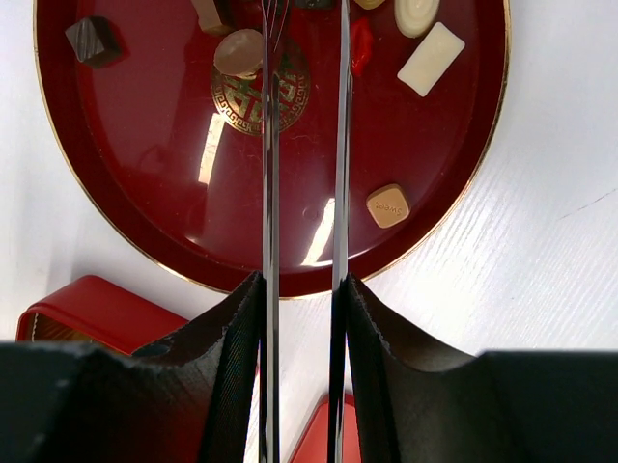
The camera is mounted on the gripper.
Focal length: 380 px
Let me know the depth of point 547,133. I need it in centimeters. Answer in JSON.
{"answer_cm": 23.5}
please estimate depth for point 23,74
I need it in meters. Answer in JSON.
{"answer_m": 0.282}
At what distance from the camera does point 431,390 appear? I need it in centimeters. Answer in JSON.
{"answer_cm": 4.6}
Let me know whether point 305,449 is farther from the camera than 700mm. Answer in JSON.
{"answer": false}
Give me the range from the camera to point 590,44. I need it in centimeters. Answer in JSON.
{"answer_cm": 21.7}
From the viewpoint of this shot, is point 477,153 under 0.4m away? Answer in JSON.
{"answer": true}
